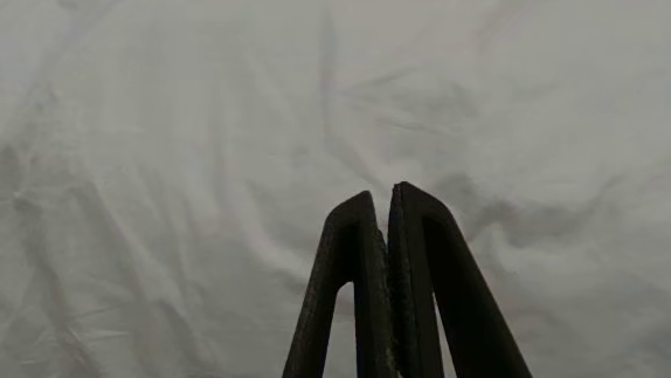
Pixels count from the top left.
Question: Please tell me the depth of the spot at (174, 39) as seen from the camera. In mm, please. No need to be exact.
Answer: Around 539 mm

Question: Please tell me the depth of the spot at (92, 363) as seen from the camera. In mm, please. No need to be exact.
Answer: Around 516 mm

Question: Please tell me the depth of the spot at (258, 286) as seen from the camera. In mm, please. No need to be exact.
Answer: Around 486 mm

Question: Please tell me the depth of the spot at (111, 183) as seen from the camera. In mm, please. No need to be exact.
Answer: Around 501 mm

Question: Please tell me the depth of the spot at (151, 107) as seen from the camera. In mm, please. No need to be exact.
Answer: Around 516 mm

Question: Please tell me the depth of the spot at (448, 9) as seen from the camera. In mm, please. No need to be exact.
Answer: Around 549 mm

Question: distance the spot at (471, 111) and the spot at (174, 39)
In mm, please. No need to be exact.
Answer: Around 210 mm

